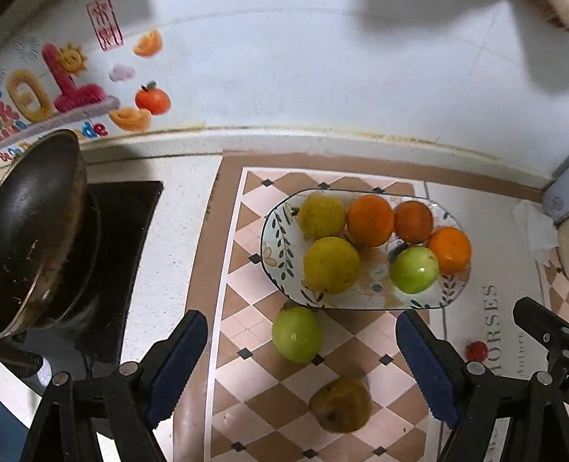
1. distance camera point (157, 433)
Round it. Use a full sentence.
Looking through the camera, point (157, 433) is about 9 inches away.
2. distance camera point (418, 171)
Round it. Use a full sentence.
Looking through the camera, point (418, 171) is about 16 inches away.
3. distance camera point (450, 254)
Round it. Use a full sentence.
Looking through the camera, point (450, 254) is about 11 inches away.
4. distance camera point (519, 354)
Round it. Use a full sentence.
Looking through the camera, point (519, 354) is about 10 inches away.
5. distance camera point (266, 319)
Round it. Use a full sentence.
Looking through the camera, point (266, 319) is about 12 inches away.
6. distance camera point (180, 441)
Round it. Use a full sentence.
Looking through the camera, point (180, 441) is about 9 inches away.
